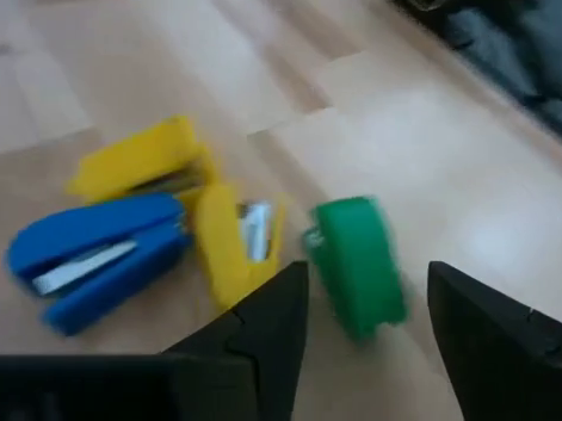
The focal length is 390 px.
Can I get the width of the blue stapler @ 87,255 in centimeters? approx. 2.5cm
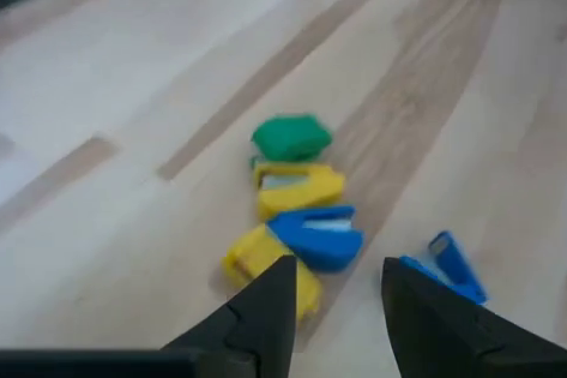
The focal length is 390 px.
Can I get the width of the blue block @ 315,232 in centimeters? approx. 3.2cm
